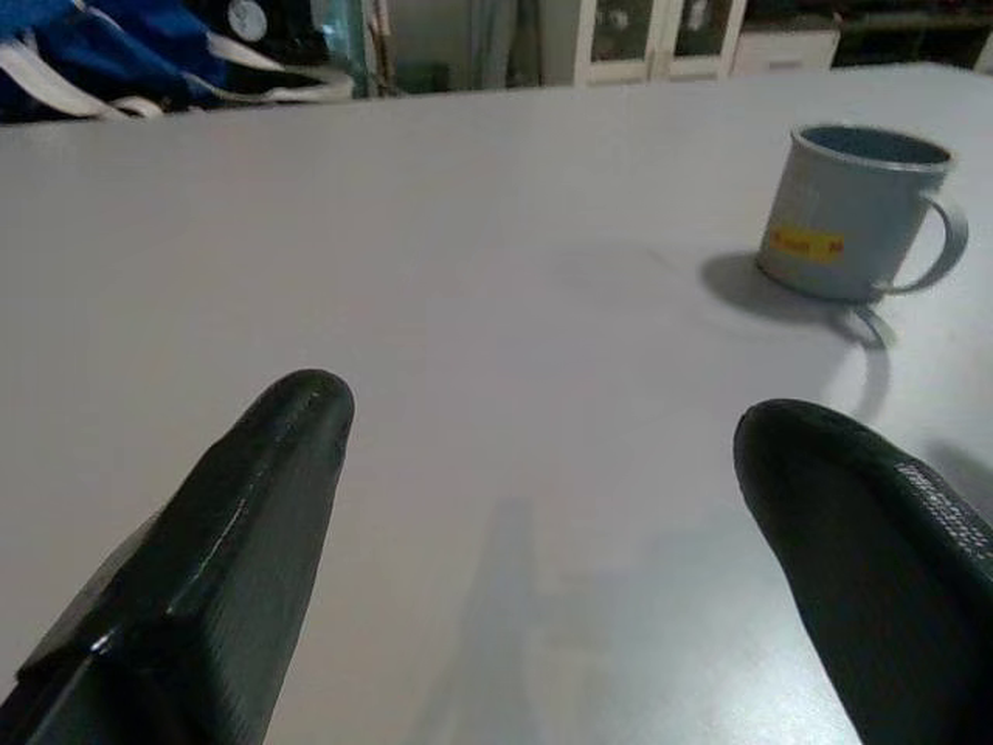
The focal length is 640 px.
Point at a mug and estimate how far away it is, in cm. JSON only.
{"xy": [844, 211], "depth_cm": 33.1}
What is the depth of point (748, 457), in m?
0.100
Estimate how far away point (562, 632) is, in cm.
18.8
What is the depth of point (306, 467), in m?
0.081
